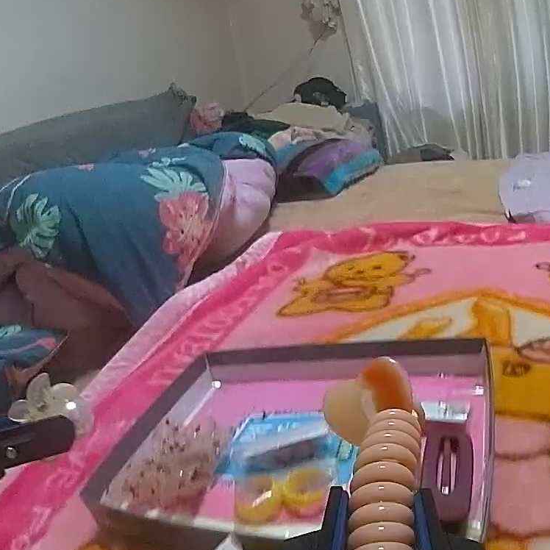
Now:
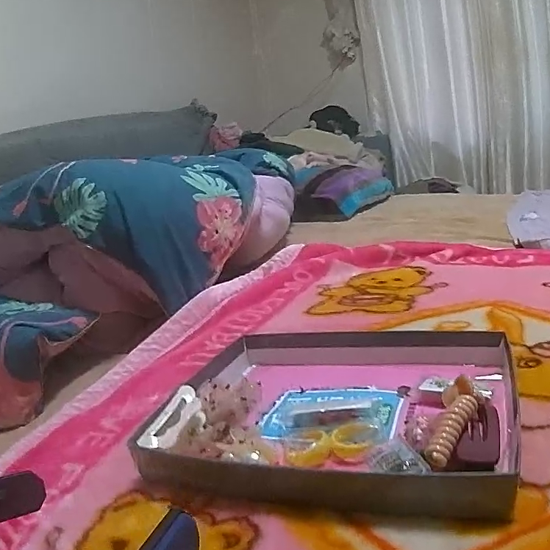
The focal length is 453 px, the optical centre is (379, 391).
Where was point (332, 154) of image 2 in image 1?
[319, 127]
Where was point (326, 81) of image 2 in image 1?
[308, 53]
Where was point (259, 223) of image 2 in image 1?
[233, 213]
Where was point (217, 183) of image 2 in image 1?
[181, 178]
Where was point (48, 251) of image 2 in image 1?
[15, 269]
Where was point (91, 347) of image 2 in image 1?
[64, 364]
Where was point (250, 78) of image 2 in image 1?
[229, 56]
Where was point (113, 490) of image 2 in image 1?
[75, 540]
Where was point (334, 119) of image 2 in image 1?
[320, 91]
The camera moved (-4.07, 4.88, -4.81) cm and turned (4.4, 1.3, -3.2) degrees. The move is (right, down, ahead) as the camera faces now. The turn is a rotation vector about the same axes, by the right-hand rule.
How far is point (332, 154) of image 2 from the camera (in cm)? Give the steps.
Same point in image 1: (319, 127)
Lens distortion: too large to triangulate
Estimated depth ≈ 220.8 cm
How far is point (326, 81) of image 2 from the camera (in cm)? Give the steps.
Same point in image 1: (308, 53)
Lens distortion: too large to triangulate
Estimated depth ≈ 246.1 cm
